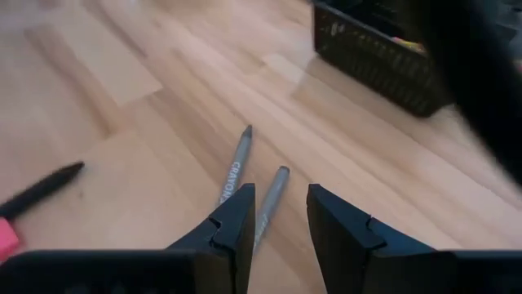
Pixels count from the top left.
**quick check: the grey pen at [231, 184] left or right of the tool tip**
Left, no doubt.

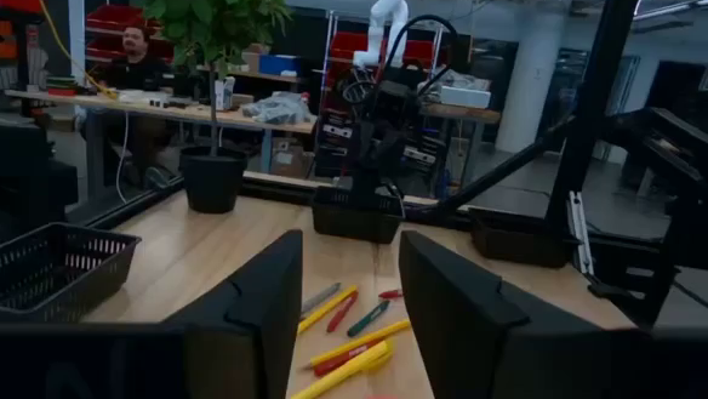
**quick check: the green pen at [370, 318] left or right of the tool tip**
Right, no doubt.

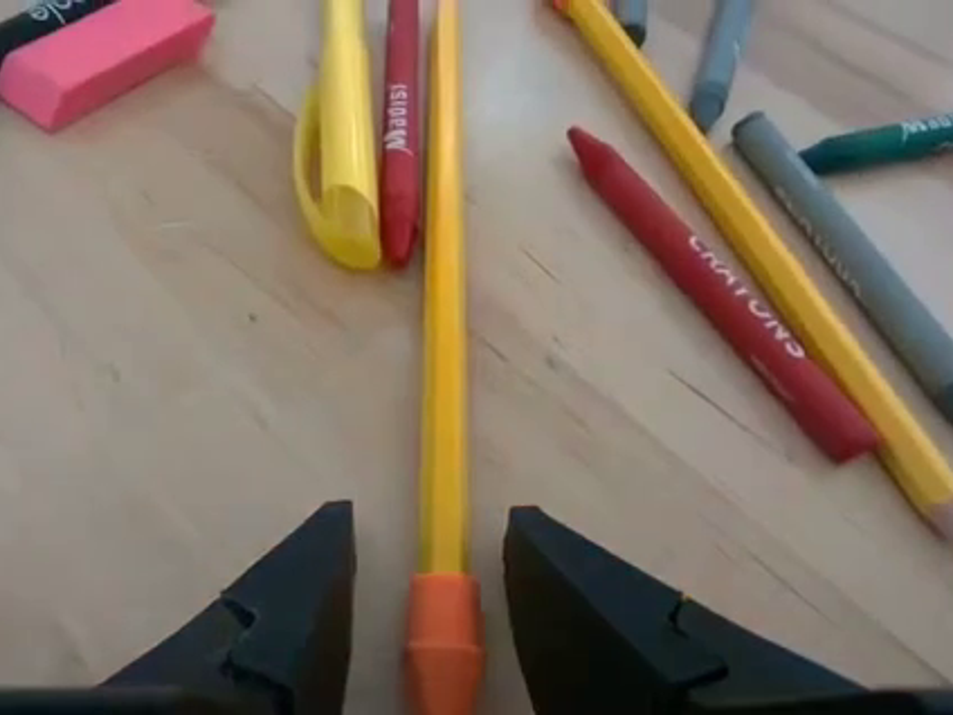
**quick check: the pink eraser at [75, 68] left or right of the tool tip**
Left, no doubt.

